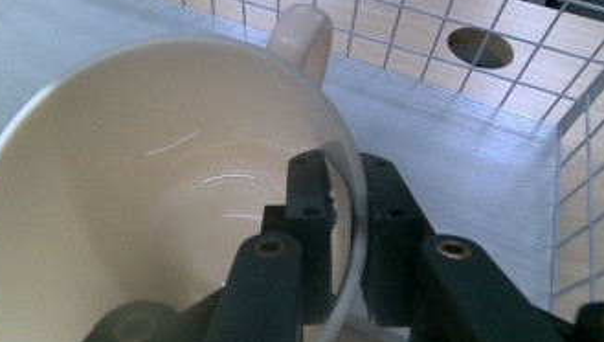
Point <92, 188> is at a depth of 138 mm.
Point <160, 265> has a depth from the camera of 165 mm.
The depth of point <472, 124> is 233 mm.
Of point <39, 227> and point <173, 120>, the camera is closer to point <39, 227>.
